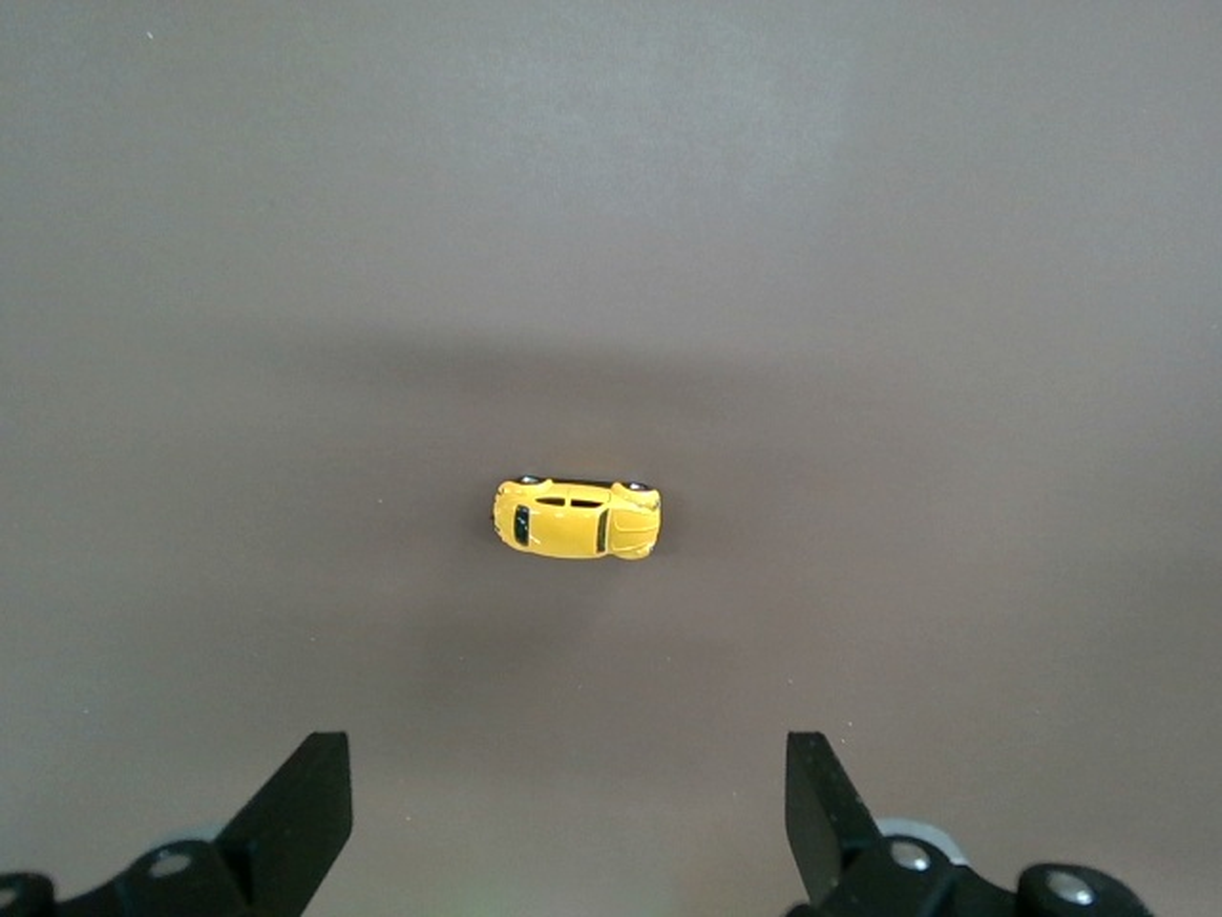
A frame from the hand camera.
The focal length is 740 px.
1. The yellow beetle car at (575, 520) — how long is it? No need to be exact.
about 10 centimeters
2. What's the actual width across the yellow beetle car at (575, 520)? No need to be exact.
about 5 centimeters
